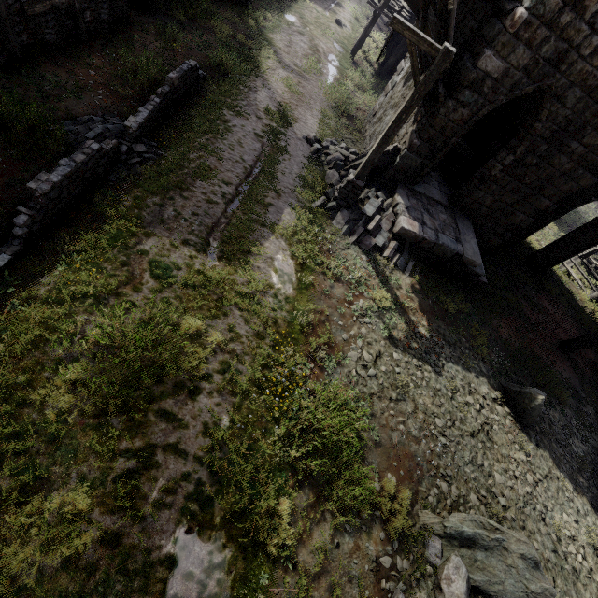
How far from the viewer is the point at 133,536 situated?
373 centimetres

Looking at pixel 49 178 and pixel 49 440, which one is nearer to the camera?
pixel 49 440

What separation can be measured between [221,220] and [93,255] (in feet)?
9.54

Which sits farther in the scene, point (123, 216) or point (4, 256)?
point (123, 216)

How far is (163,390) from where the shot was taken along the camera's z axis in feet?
15.8

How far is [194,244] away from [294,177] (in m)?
4.70

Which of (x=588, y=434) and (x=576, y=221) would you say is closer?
(x=588, y=434)

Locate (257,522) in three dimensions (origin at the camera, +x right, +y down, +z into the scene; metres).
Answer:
(-0.60, 3.25, 4.34)

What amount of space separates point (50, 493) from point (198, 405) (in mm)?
1961

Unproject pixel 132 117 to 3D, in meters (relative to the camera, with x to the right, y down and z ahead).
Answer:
(-3.97, -4.33, 7.12)

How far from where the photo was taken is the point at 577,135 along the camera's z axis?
882 cm

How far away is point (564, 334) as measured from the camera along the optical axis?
42.4 feet

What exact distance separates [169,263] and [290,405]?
3697mm

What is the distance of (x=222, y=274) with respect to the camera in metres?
6.45

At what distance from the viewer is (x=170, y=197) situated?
704 cm

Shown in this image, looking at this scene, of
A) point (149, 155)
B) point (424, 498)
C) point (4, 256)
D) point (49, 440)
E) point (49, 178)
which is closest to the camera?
point (49, 440)

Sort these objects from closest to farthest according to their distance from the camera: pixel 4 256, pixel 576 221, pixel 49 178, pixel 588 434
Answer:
pixel 4 256 < pixel 49 178 < pixel 588 434 < pixel 576 221

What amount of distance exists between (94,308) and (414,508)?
263 inches

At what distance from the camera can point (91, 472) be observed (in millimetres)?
3904

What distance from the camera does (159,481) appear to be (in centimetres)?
414

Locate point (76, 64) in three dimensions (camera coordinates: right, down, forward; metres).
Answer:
(-6.21, -6.52, 8.33)

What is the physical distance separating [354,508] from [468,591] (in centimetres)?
220

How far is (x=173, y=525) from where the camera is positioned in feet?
12.9
